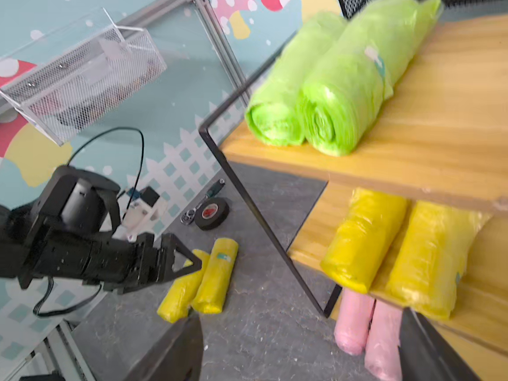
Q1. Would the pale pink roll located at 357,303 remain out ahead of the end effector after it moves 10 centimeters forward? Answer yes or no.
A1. yes

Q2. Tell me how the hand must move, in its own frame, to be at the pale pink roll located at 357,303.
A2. right 85 millimeters, then down 260 millimeters, then forward 239 millimeters

